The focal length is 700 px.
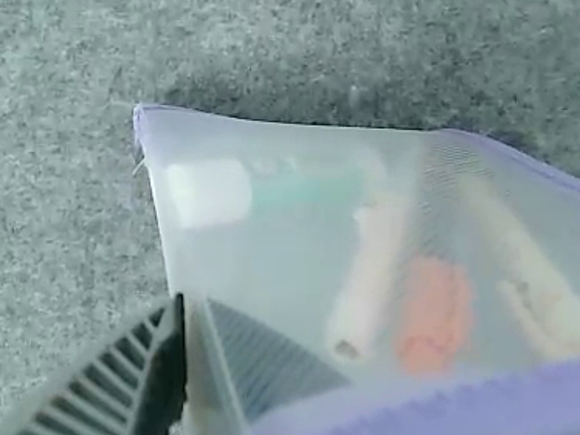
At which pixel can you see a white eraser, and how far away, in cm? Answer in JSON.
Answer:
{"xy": [208, 189], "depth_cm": 25.2}

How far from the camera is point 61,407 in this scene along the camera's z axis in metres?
0.100

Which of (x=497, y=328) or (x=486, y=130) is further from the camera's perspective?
(x=486, y=130)

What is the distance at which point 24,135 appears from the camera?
276 mm

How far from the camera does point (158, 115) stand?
10.68 inches

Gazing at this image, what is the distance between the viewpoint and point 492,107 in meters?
0.279

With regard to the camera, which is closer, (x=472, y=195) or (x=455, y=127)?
(x=472, y=195)

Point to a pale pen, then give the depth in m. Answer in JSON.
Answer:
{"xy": [365, 280], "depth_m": 0.251}

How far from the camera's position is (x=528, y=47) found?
0.922 ft

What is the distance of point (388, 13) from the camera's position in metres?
0.281

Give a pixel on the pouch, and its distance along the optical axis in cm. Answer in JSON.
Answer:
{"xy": [293, 250], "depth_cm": 25.3}

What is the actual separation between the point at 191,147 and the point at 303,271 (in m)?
0.061

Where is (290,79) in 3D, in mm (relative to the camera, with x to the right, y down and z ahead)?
(0, -55, 279)

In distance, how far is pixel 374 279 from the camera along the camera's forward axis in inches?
9.87

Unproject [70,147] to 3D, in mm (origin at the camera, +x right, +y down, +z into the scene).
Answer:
(-88, -28, 276)

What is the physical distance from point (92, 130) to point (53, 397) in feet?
0.625

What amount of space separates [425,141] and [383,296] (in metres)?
0.061

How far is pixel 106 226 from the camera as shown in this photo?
10.81 inches
